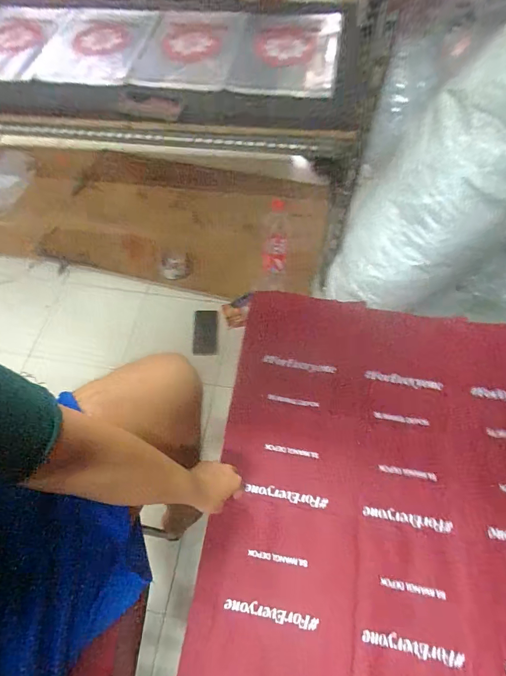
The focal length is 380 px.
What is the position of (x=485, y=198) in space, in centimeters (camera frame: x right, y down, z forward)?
(49.0, -27.4, 92.9)

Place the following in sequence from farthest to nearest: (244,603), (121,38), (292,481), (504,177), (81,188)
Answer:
(81,188)
(121,38)
(504,177)
(292,481)
(244,603)

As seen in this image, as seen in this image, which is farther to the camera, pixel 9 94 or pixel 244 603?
pixel 9 94

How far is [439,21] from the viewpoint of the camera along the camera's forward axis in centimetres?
131.7

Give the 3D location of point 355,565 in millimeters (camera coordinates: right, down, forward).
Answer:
(166, 383, 582)

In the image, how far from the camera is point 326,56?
1.21 metres

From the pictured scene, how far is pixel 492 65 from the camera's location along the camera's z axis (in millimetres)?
973

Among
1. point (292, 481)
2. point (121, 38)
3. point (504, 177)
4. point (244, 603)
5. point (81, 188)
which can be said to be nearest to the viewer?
point (244, 603)

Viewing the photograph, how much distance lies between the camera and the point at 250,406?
0.74 meters

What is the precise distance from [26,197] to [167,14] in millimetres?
730

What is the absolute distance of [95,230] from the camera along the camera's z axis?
142.8cm

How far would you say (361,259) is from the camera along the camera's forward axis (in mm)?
1114

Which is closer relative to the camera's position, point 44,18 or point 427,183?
point 427,183

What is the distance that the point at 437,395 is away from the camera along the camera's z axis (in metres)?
0.76

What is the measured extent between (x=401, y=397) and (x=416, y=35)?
1150 mm

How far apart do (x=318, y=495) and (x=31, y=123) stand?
3.487ft

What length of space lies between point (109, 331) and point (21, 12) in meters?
0.89

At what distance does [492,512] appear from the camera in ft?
2.14

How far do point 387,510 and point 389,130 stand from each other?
3.889 feet

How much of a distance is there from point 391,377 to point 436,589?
0.38 m

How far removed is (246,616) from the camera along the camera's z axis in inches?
20.88

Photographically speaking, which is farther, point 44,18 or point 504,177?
point 44,18

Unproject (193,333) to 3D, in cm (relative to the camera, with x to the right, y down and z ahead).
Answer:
(-20.9, 0.9, 126.7)
